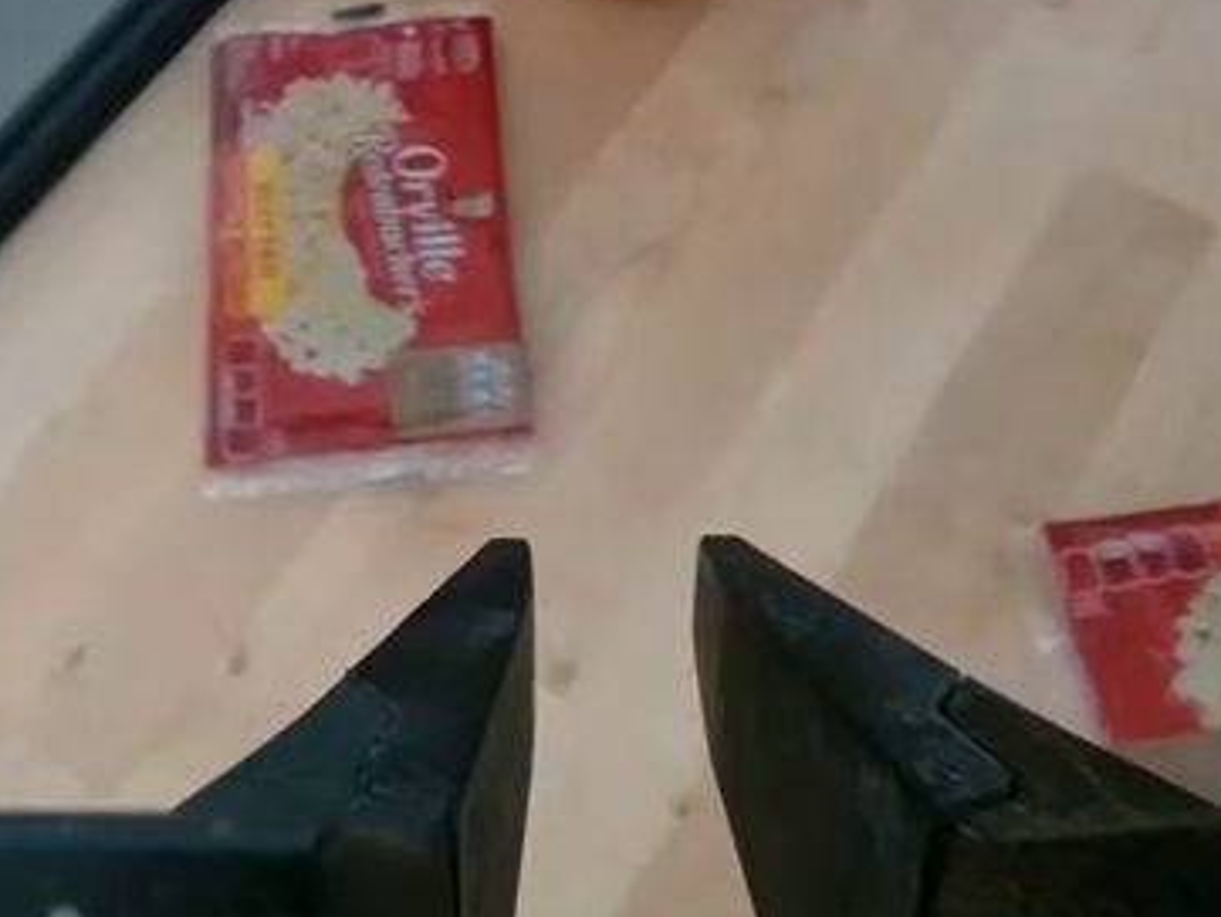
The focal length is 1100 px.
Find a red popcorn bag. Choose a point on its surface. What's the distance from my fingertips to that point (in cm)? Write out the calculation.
Where the fingertips would meet: pixel (620, 598), depth ≈ 11.0 cm
Red popcorn bag: pixel (370, 390), depth ≈ 34.7 cm
Forward = object depth - fingertip depth = 34.7 - 11.0 = 23.7 cm
Right of the fingertips ≈ -5.7 cm
Down from the fingertips ≈ -2.4 cm
Distance = √(forward² + right² + down²) = √(23.7² + (-5.7)² + (-2.4)²) = 24.5 cm
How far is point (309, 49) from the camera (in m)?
0.390
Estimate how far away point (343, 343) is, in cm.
35.2
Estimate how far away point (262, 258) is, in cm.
36.3
